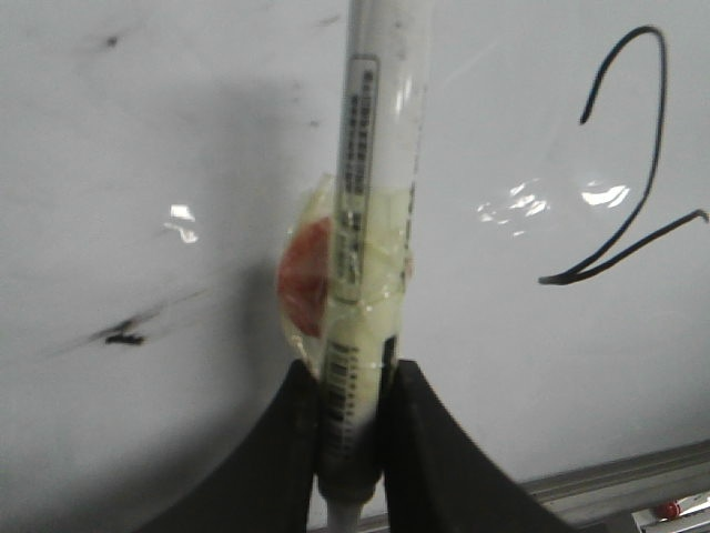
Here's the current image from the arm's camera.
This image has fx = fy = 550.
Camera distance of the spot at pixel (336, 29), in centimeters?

13.7cm

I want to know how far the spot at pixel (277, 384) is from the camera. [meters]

0.139m

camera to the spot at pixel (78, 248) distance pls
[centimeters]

12.0cm

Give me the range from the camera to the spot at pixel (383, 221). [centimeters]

8.3cm

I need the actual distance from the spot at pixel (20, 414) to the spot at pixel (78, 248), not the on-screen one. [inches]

1.5in

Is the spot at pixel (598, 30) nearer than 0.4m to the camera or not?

yes

